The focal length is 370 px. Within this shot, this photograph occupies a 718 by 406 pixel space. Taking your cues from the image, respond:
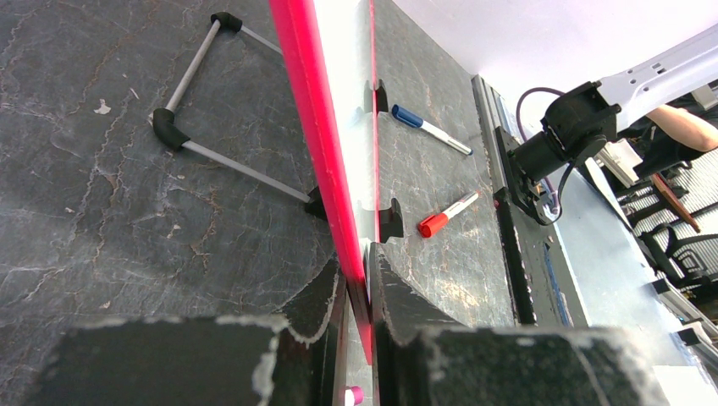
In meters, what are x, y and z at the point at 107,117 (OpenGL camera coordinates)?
(-0.134, 0.045, -0.190)

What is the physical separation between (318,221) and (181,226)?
89mm

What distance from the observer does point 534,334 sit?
0.112ft

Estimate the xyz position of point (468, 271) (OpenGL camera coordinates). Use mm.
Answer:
(95, -61, -335)

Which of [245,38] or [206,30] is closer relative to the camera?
[206,30]

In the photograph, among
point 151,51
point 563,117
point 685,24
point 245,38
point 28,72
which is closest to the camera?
point 28,72

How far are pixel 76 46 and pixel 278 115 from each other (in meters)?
0.124

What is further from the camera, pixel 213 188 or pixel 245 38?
pixel 245 38

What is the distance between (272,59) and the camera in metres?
0.316

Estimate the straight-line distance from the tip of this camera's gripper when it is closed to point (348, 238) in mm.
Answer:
59

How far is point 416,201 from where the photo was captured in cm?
34.4

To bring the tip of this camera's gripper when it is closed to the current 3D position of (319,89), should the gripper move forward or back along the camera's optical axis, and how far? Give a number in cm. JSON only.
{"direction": "back", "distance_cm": 8.7}

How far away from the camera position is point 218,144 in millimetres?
228

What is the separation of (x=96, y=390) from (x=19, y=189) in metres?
0.168

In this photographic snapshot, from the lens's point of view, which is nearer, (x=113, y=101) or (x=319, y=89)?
(x=319, y=89)

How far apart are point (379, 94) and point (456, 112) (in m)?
0.244

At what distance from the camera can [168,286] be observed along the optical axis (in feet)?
0.540

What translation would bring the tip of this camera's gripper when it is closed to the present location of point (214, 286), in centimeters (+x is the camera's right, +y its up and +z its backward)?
(-7.1, -2.2, -2.9)

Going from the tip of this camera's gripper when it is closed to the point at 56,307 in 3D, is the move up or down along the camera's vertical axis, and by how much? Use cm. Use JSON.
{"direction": "down", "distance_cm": 2.0}

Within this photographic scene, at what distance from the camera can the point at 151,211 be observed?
7.02 inches

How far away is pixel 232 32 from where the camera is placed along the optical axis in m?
0.301

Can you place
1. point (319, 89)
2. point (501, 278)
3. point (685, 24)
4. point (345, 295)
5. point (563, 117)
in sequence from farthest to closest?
point (685, 24) > point (563, 117) > point (501, 278) > point (345, 295) > point (319, 89)

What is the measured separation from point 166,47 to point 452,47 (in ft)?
2.116

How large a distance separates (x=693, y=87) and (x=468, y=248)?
0.375 metres

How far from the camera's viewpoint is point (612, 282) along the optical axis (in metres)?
0.599

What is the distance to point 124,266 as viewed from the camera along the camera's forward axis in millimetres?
158

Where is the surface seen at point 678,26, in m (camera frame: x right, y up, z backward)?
(0.601, 0.342, -0.697)
